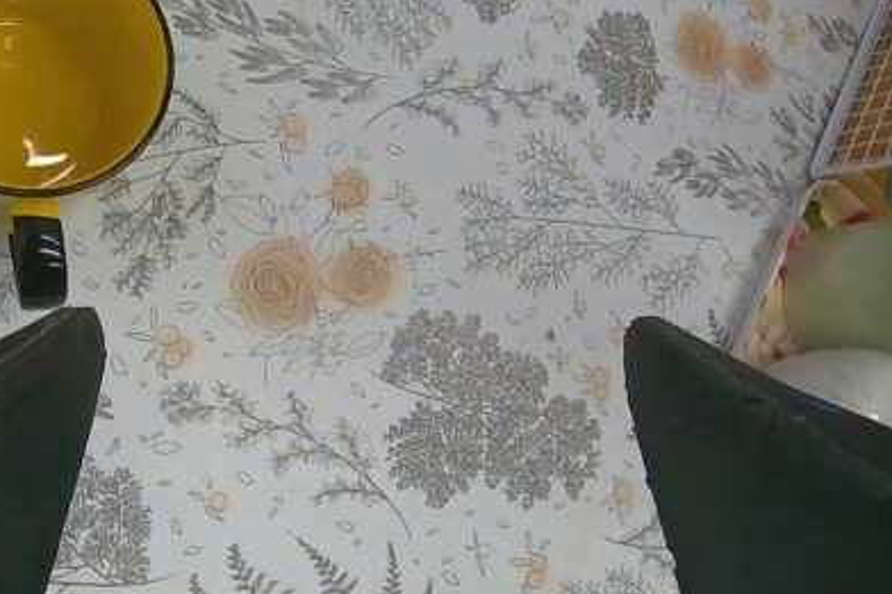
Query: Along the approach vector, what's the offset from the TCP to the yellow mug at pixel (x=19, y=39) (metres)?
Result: 0.191 m.
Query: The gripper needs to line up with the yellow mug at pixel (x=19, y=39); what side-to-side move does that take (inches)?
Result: Left by 5.3 in.
